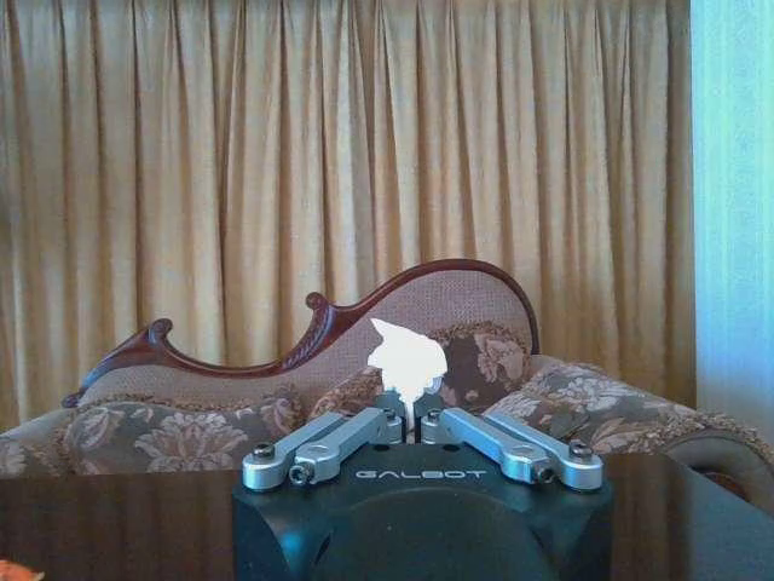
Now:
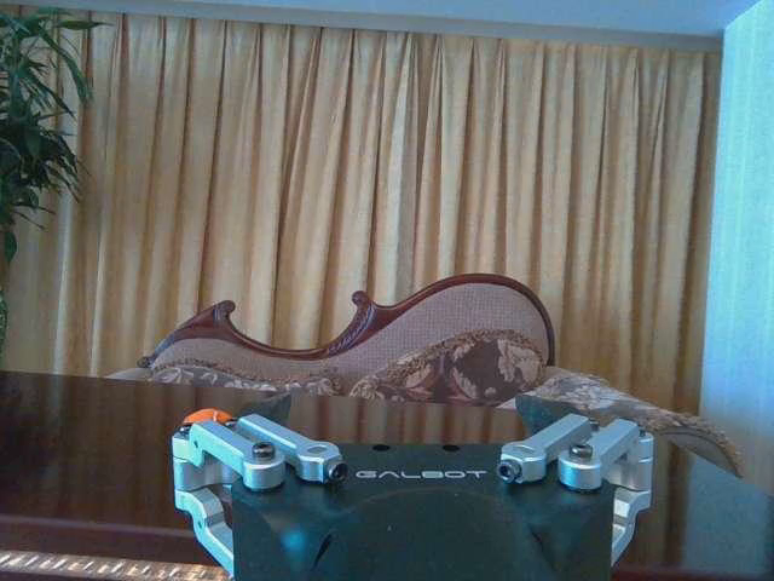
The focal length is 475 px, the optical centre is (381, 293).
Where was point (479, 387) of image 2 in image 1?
[458, 392]
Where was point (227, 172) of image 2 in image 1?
[155, 170]
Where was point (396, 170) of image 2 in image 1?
[344, 151]
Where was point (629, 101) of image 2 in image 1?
[591, 54]
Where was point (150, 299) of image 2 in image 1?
[81, 323]
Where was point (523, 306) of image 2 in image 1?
[498, 292]
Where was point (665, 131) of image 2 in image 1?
[632, 84]
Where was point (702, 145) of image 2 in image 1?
[672, 97]
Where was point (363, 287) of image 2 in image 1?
[321, 287]
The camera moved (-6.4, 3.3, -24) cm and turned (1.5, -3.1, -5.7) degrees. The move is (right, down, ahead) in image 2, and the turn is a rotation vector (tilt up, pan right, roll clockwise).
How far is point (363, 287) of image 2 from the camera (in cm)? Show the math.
In image 1: (321, 287)
Lens distortion: small
With the camera's turn undone = (321, 287) rotated by (-1.5, 3.1, 5.7) degrees = (347, 295)
Parallax in x = 347 − 363 = -16 px
Pixels from centre = 347 − 381 = -34 px
Depth = (focal length × move right − pixels from centre × move ahead) / parallax = (475 × (-6.4) − (-34) × (-24)) / (-16) = (-3040 − 816) / (-16) = -3856 / (-16) = 241.0 cm
